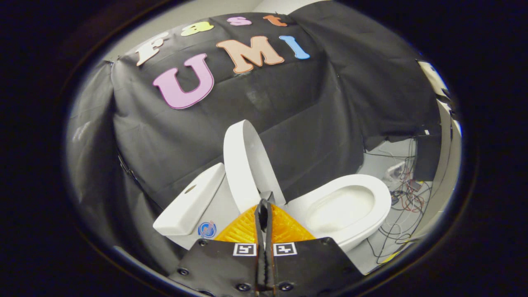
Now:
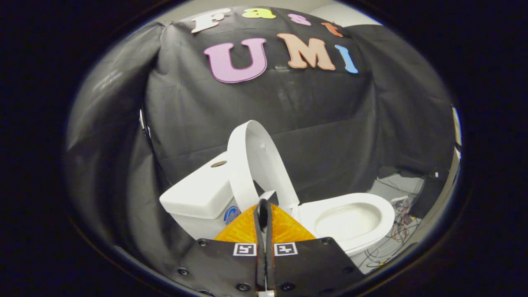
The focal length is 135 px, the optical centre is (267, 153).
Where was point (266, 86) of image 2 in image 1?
[219, 100]
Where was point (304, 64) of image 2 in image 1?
[250, 66]
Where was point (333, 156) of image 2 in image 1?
[310, 146]
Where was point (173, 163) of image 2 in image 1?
[162, 196]
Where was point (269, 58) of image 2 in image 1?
[215, 71]
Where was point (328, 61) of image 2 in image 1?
[274, 55]
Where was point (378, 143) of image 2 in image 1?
[354, 119]
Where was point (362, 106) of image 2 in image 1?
[325, 88]
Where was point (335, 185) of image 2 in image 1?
[323, 172]
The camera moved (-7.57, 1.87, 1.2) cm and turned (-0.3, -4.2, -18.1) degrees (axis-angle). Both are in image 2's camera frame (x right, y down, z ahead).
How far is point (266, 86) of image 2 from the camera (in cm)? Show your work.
In image 1: (219, 100)
Lens distortion: too large to triangulate
Depth by eye ≈ 54.1 cm
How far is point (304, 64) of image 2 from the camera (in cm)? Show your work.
In image 1: (250, 66)
Lens distortion: too large to triangulate
Depth by eye ≈ 52.7 cm
